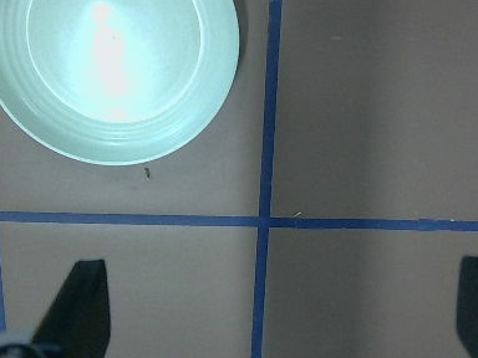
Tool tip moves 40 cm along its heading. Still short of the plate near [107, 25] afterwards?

no

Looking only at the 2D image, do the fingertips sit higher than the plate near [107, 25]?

no

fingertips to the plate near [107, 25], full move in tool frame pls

12.1 cm left / 5.7 cm up / 30.7 cm forward

